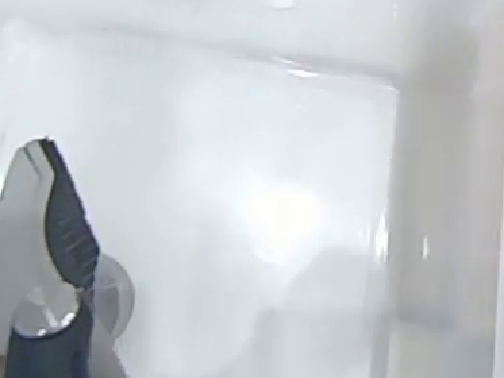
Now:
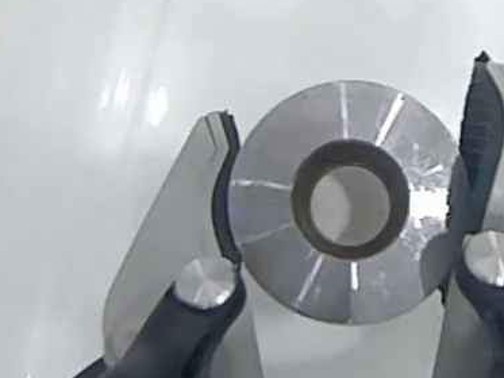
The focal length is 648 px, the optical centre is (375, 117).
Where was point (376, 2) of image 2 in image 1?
[134, 133]
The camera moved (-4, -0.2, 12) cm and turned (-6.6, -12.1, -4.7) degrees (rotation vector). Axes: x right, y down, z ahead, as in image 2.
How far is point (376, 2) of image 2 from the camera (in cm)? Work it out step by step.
Same point in image 1: (134, 133)
Lens distortion: small
Without the rotation = (134, 133) rotated by (6.6, 12.1, 4.7) degrees = (282, 46)
Parallax in x = 282 − 376 = -94 px
Pixels from centre = 282 − 375 = -93 px
Depth = (focal length × move right − pixels from centre × move ahead) / parallax = (648 × (-4) − (-93) × 12) / (-94) = (-2592 − (-1116)) / (-94) = -1476 / (-94) = 15.7 cm
